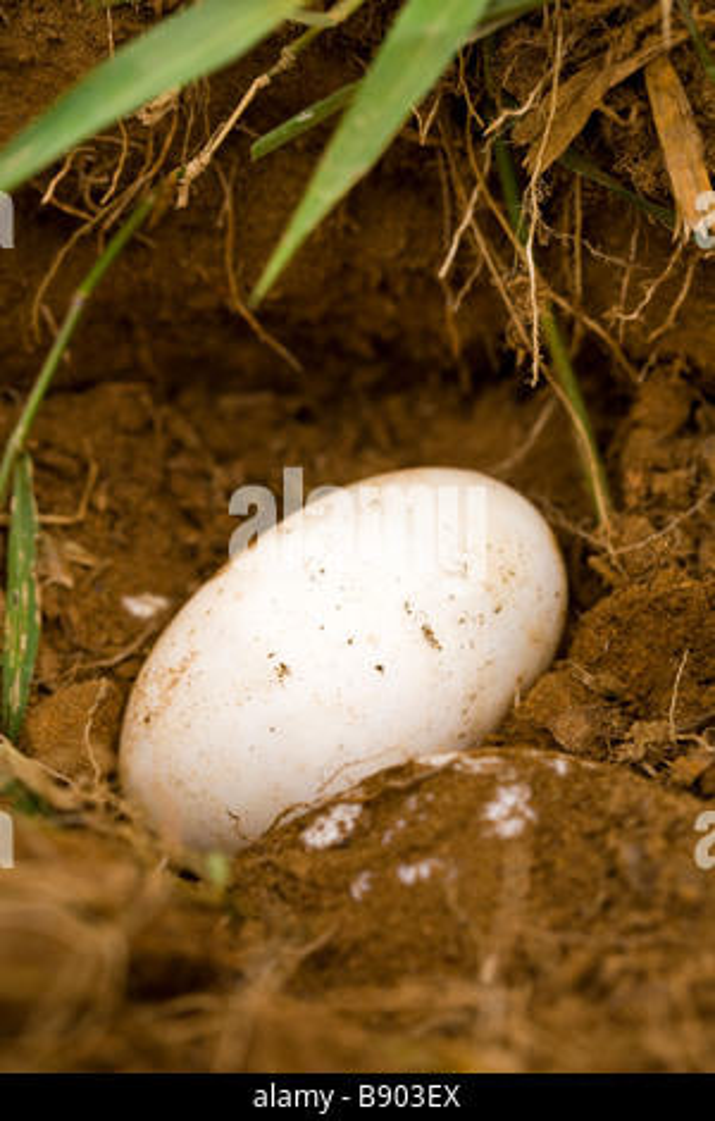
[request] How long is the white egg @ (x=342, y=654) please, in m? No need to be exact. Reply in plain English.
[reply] Tip to tip, the white egg @ (x=342, y=654) measures about 0.08 m.
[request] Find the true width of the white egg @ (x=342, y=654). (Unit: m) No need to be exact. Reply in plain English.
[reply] The real width of the white egg @ (x=342, y=654) is roughly 0.04 m.
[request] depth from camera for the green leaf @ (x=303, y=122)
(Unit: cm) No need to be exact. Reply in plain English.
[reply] Measured from the camera, the green leaf @ (x=303, y=122) is 25 cm away.
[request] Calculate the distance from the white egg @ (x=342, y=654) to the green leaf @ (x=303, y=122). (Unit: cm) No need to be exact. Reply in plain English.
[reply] The green leaf @ (x=303, y=122) lies at a distance from the white egg @ (x=342, y=654) of about 8 cm.
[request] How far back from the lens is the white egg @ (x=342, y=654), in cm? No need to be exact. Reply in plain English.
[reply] The distance between the lens and the white egg @ (x=342, y=654) is 25 cm.
